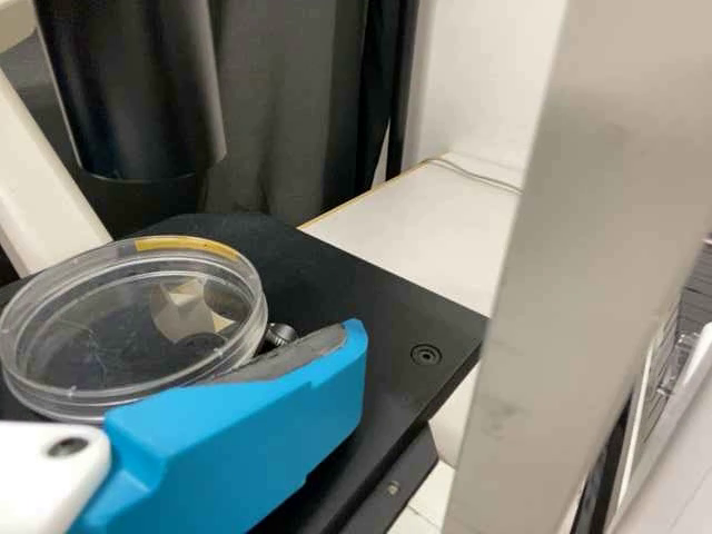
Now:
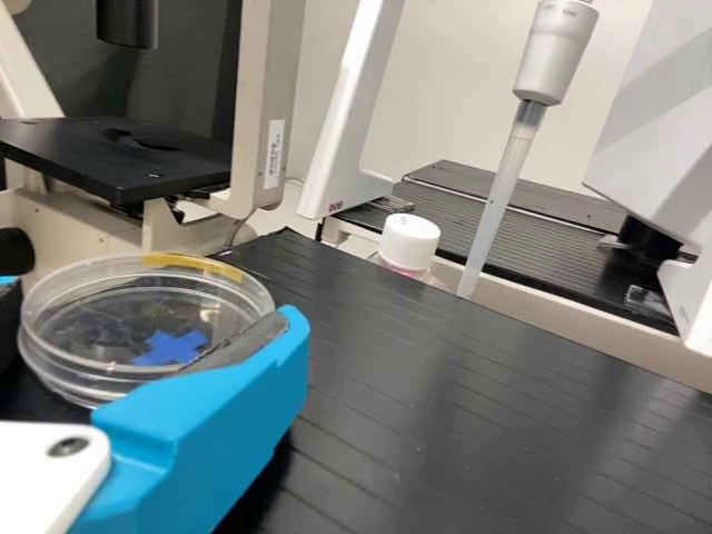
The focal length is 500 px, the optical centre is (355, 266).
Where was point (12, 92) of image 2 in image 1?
[31, 230]
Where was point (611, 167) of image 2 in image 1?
out of view
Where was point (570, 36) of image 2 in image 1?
out of view
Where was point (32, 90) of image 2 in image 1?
[67, 212]
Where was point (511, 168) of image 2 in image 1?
out of view
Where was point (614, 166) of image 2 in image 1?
out of view
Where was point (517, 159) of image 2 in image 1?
out of view
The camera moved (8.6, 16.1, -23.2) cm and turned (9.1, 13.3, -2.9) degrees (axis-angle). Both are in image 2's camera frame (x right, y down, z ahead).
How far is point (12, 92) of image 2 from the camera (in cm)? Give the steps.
In image 1: (31, 230)
Lens distortion: small
Without the rotation = (31, 230) rotated by (-9.1, -13.3, 2.9) degrees = (-166, 288)
Disparity in y = 288 - 92 = 196 px
Pixels from centre = 288 - 266 = 22 px
Depth = (focal length * move down - pixels from centre * move ahead) / disparity = (500 * 16.1 - 22 * (-23.2)) / 196 = (8050 - (-510.4)) / 196 = 8560.4 / 196 = 43.7 cm
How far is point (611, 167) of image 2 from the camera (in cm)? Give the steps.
In image 1: out of view, so can't triangulate
Depth by eye: about 51.9 cm
